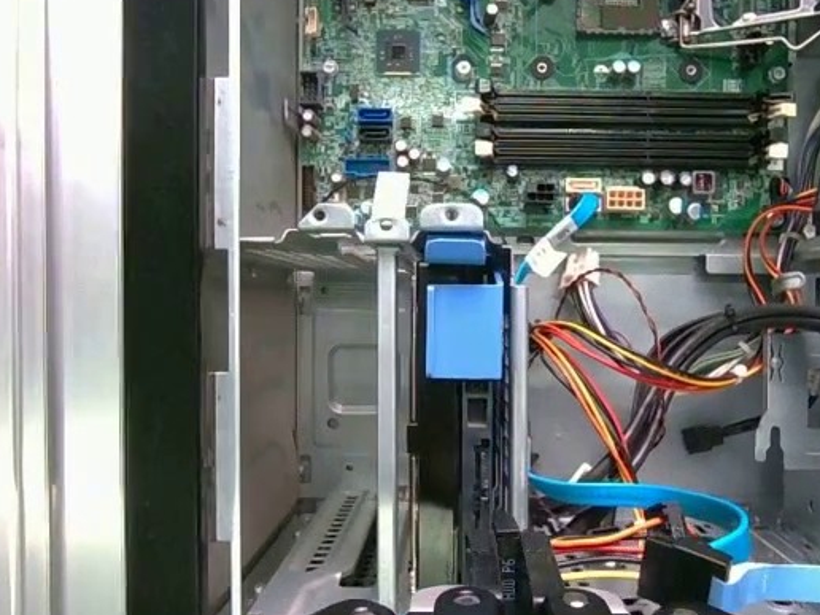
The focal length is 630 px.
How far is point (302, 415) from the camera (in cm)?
32.5
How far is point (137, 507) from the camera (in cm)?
15.6
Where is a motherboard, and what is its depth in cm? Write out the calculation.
Position in the image: (502, 64)
Endpoints: (299, 79), (787, 79)
Size in the image = 787 - 299 = 488 px
Actual size: about 24.1 cm
Depth = focal length * actual size / size in the image = 630 * 24.1 / 488 = 31.1 cm
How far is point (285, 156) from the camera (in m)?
0.29
